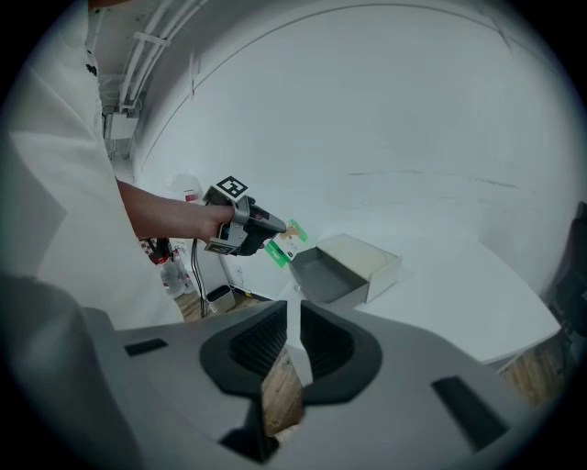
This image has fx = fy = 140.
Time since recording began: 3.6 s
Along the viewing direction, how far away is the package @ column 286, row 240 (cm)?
33.9 cm

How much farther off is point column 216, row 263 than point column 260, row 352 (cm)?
98.7 cm

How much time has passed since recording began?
3.6 seconds

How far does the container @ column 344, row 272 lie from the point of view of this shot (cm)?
29.3 cm

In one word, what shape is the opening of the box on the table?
Rectangular

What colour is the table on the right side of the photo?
The table is white.

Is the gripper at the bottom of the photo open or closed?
The gripper at the bottom looks open, with a gap between its fingers.

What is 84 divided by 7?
It is 12

